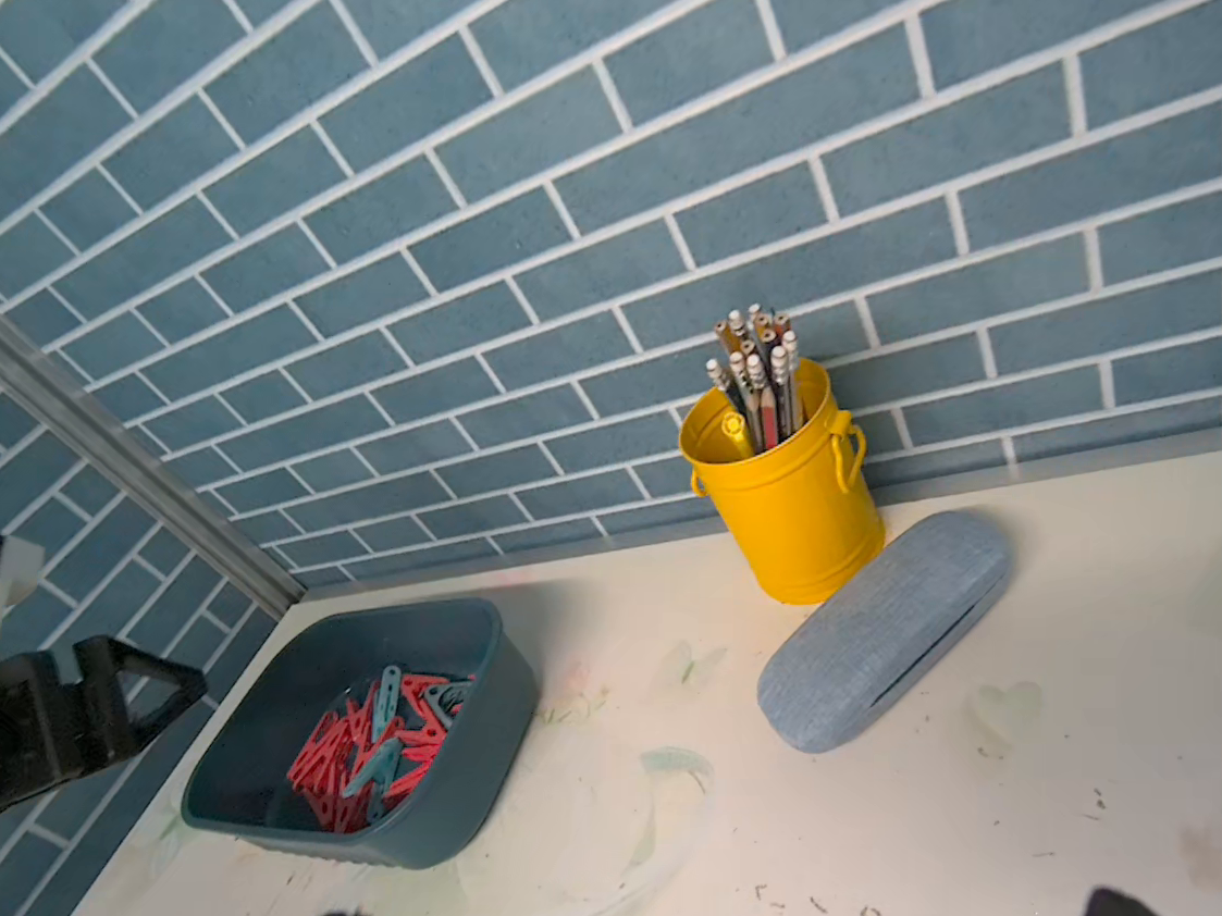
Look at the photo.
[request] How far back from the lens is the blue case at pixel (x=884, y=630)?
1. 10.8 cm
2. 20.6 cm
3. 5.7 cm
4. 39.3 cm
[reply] 4.
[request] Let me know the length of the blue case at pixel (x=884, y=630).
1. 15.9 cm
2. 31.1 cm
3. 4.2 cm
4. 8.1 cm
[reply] 1.
